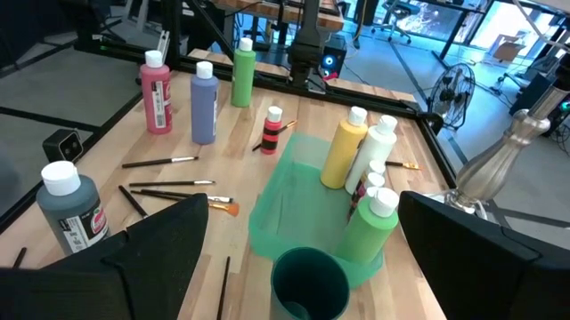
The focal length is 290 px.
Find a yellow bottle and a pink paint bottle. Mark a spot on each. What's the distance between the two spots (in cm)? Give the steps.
Yellow bottle: at (351, 129), depth ≈ 47.4 cm
Pink paint bottle: at (155, 71), depth ≈ 51.3 cm
Gap in the image plane ≈ 35.7 cm
Depth gap = 51.3 - 47.4 = 3.9 cm
Straight-line distance = √(gap in the image plane² + depth gap²) = √(35.7² + 3.9²) = 35.9 cm
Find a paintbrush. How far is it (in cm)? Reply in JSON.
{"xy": [411, 165], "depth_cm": 66.4}
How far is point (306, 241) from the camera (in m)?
0.457
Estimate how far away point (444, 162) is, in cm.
67.6
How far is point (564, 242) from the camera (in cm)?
186.7
